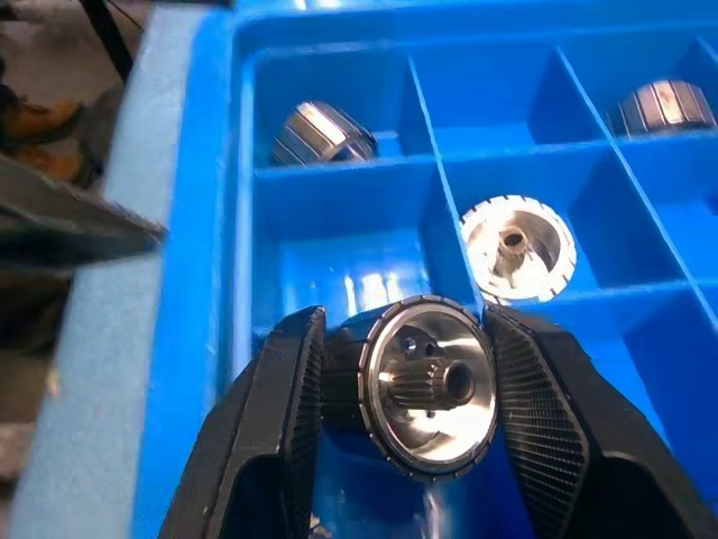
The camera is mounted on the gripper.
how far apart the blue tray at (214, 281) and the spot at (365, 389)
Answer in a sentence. As the crow flies, the blue tray at (214, 281) to the spot at (365, 389) is 4.5 cm.
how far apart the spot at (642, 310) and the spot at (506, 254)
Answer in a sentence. As the crow flies, the spot at (642, 310) to the spot at (506, 254) is 4.1 cm.
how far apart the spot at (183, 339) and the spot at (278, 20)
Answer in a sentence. As the crow flies, the spot at (183, 339) to the spot at (278, 20) is 10.7 cm.
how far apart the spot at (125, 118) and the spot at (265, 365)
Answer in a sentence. As the crow flies, the spot at (125, 118) to the spot at (265, 365) is 19.2 cm.
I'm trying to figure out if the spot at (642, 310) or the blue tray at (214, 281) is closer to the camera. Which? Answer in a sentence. Comparing how far the spot at (642, 310) and the blue tray at (214, 281) are from the camera, the nearer is the blue tray at (214, 281).
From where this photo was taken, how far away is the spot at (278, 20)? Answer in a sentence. From where the picture was taken, the spot at (278, 20) is about 14.2 cm away.
